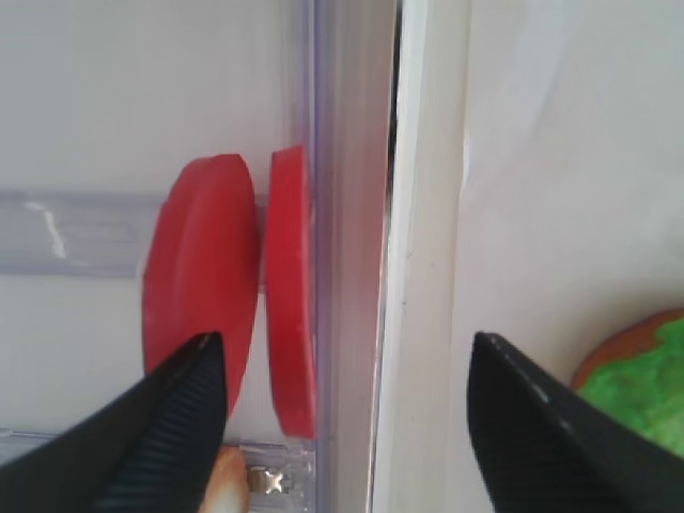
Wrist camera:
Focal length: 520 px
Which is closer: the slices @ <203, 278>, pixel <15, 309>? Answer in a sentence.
Comparing the slices @ <203, 278> with pixel <15, 309>, the nearer to the camera is the slices @ <203, 278>.
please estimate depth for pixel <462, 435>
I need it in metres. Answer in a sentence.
From the lens, pixel <462, 435> is about 0.228 m away.
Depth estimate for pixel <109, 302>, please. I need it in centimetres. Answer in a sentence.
The range from the camera to pixel <109, 302> is 21.5 cm.
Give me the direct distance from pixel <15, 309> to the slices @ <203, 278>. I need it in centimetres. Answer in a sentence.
A string stretched from pixel <15, 309> to the slices @ <203, 278> would measure 13.8 cm.
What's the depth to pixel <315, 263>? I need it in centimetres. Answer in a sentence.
The distance from the camera to pixel <315, 263> is 20.1 cm.
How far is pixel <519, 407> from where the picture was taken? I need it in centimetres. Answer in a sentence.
In this image, the depth of pixel <519, 407> is roughly 8.9 cm.
